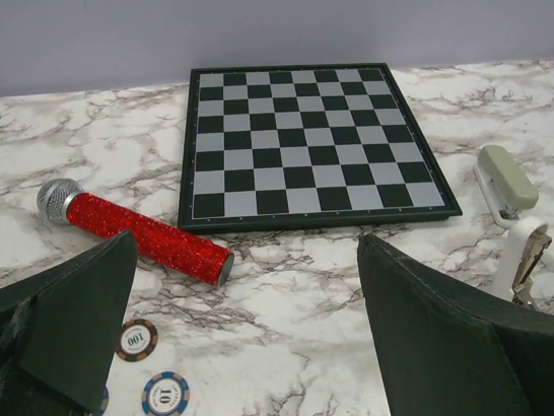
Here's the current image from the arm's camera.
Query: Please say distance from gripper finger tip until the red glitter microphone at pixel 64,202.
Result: 34.3 cm.
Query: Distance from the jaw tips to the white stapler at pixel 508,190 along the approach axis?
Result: 19.9 cm.
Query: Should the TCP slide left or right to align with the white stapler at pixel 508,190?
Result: Right.
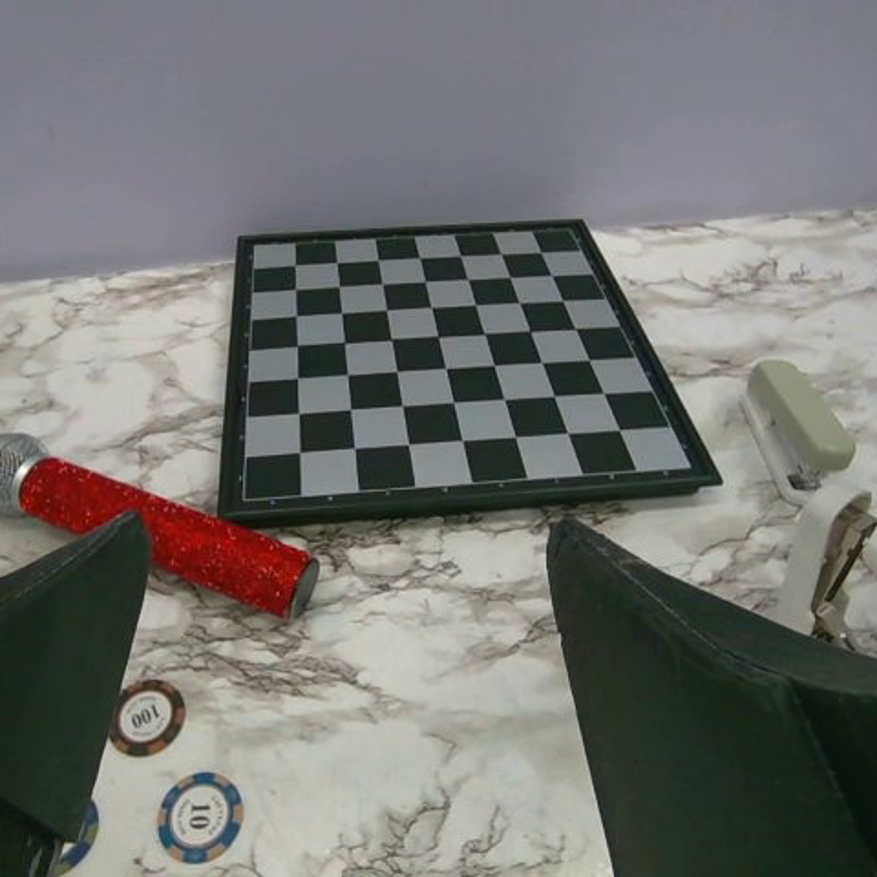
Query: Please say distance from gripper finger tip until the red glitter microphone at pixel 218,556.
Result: 26.5 cm.
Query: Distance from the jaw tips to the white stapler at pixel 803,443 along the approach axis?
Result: 20.3 cm.
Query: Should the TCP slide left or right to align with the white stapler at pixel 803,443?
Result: Right.
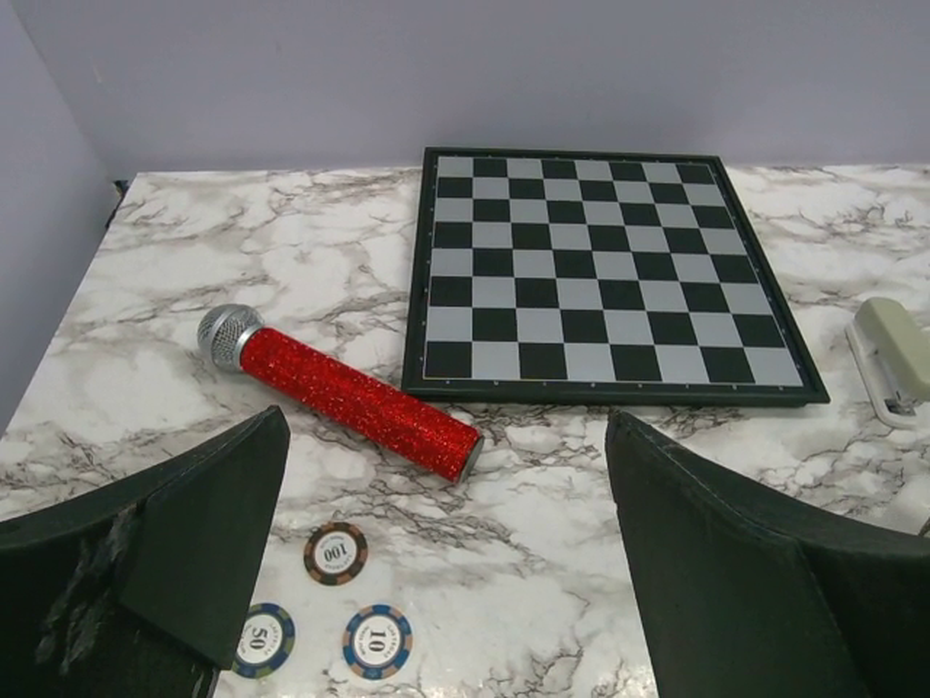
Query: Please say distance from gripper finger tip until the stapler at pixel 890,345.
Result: 42.8 cm.
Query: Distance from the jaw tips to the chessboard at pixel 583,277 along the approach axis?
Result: 28.4 cm.
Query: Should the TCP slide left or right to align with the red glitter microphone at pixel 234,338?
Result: Left.
